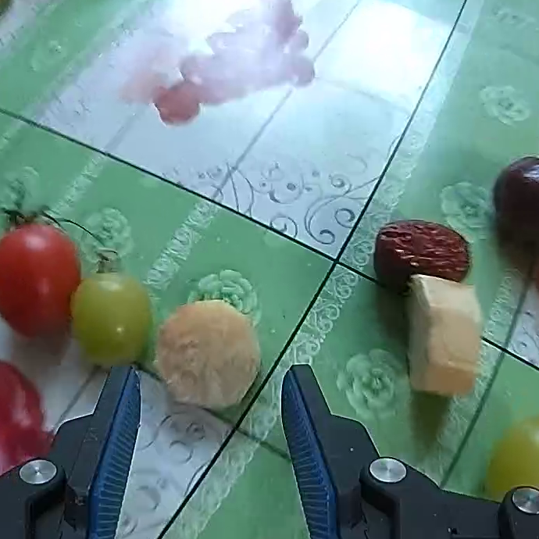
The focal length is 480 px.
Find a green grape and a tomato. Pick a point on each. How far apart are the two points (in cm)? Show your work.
Green grape: at (534, 452), depth: about 9.3 cm
Tomato: at (35, 265), depth: about 13.7 cm
Gap in the image plane: about 14.2 cm
Depth gap = 13.7 - 9.3 = 4.4 cm
Straight-line distance = sqrt(gap in the image plane^2 + depth gap^2) = sqrt(14.2^2 + 4.4^2) = 14.9 cm
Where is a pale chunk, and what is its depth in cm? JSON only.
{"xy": [443, 311], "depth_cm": 10.5}
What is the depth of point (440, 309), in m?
0.11
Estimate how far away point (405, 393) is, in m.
0.13
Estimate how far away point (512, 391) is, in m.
0.12
